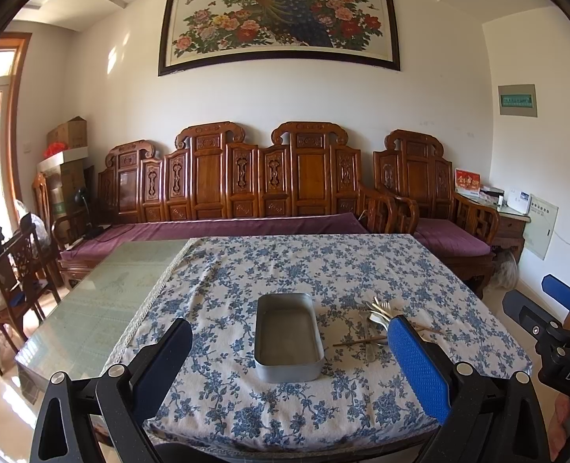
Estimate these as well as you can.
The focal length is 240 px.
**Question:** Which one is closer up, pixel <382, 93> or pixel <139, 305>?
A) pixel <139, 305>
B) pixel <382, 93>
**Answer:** A

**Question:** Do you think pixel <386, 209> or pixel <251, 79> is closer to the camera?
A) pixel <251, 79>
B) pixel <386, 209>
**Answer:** B

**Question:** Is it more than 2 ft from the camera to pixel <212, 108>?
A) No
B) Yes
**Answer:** B

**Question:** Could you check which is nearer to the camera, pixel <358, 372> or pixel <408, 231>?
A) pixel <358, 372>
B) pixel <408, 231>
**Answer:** A

